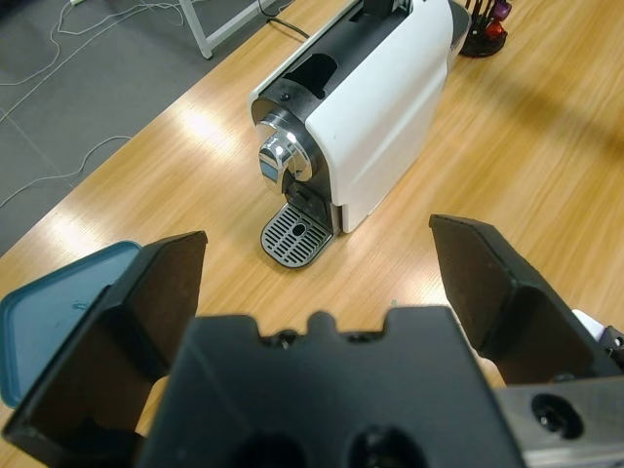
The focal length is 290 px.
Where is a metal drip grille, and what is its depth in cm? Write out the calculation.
Location: (293, 238)
Edge pixels: (270, 221), (316, 256)
Size in pixels = √((316 − 270)² + (256 − 221)²) = 58 px
True size ≈ 8.2 cm
Depth = focal length × true size / size in pixels = 290 × 8.2 / 58 = 41.0 cm
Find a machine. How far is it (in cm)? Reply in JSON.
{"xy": [343, 112], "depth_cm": 22.6}
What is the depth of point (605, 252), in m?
0.370
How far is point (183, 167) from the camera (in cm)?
48.0
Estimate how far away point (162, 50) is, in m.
1.717
